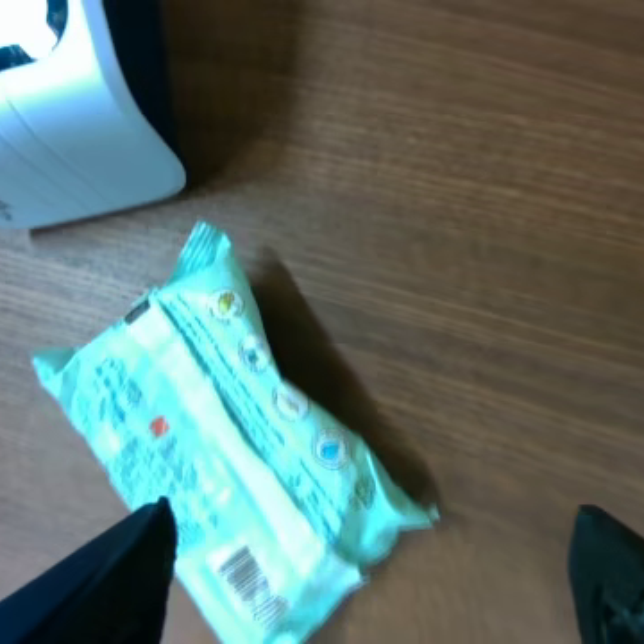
<question>Suppose the right side of the image were blacked out. Would the white box-shaped barcode scanner be hidden?</question>
<answer>No</answer>
<question>Suppose the white box-shaped barcode scanner stays put and the gripper edges left from the camera's view. Does the gap between them shrink?</question>
<answer>Yes</answer>
<question>With columns numbered from the right edge, is the column shift that would bring the package to the centre negative or positive?</question>
<answer>Negative</answer>
<question>Which way should the package slide to get closer to the centre of the photo, right or left?</question>
<answer>Right</answer>
